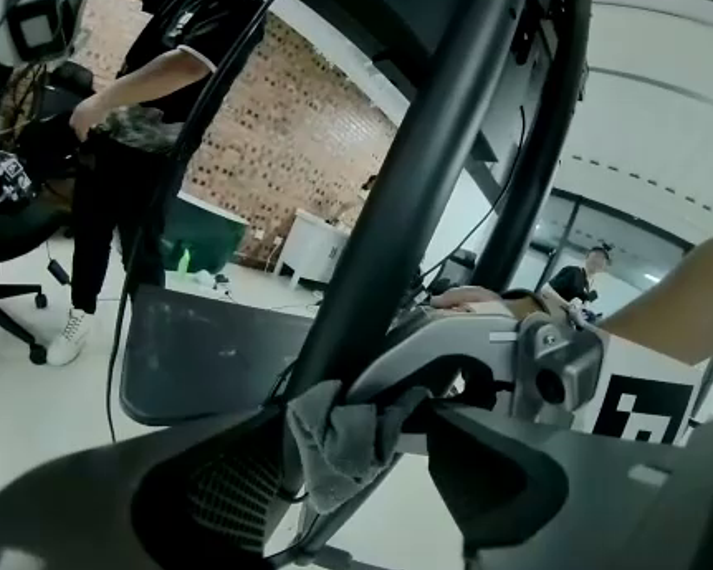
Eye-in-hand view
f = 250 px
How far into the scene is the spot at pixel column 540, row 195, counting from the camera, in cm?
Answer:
Depth: 27.1 cm.
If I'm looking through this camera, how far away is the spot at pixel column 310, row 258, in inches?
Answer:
Approximately 106.7 in.
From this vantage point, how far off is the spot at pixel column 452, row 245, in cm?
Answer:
358.5 cm from the camera.
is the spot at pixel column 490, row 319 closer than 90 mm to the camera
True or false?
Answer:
false
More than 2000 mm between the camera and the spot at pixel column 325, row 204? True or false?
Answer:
true
